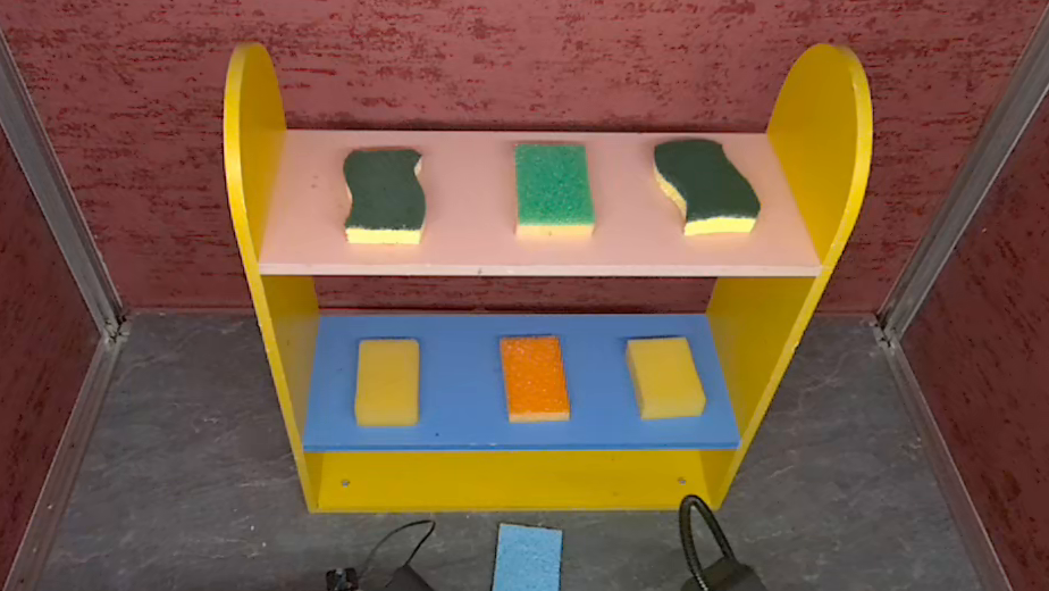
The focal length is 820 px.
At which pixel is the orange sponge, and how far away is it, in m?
(536, 384), 0.943 m
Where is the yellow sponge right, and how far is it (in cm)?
(669, 383), 93.7 cm
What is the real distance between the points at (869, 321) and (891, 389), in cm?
13.5
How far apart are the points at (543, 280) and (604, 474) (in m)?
0.344
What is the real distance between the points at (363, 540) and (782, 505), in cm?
52.8
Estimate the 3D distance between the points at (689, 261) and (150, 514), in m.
0.718
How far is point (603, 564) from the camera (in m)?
0.984
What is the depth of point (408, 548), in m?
0.999
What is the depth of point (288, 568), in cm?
98.1
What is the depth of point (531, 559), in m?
0.972
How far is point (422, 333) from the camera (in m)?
1.007
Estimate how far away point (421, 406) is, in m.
0.943
